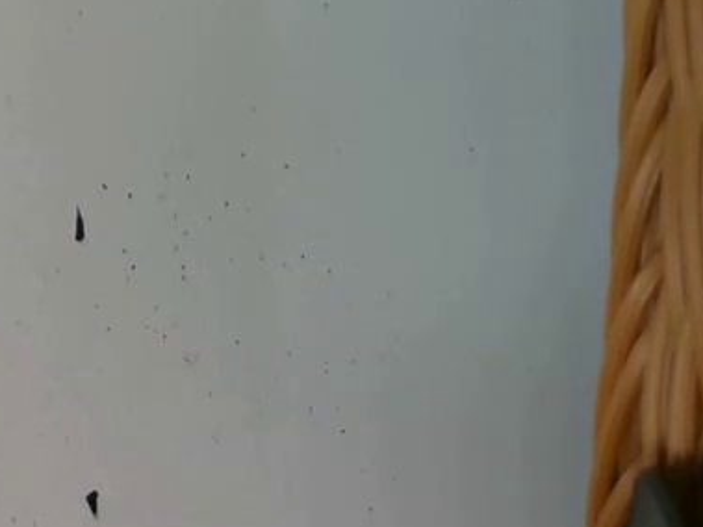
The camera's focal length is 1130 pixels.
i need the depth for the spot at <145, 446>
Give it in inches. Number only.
9.1
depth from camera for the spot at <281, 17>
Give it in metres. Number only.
0.233
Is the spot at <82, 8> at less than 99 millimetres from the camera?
Nope.
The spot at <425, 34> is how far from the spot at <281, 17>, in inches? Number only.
1.4
